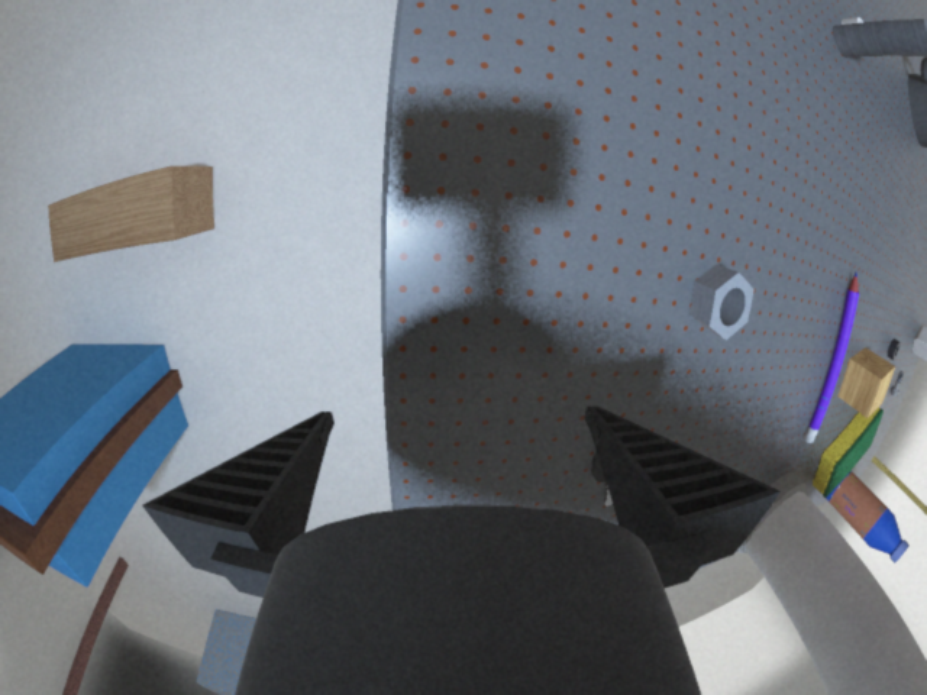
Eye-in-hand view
How far do the fingertips need to slide left or right to match up with the sponge @ 846,451?
A. 0.384 meters left B. 0.384 meters right
B.
how much left or right till im lined up with the nut @ 732,304
A. 0.119 meters right B. 0.119 meters left
A.
Would you say the pen is left or right of the gripper?
A. right B. left
A.
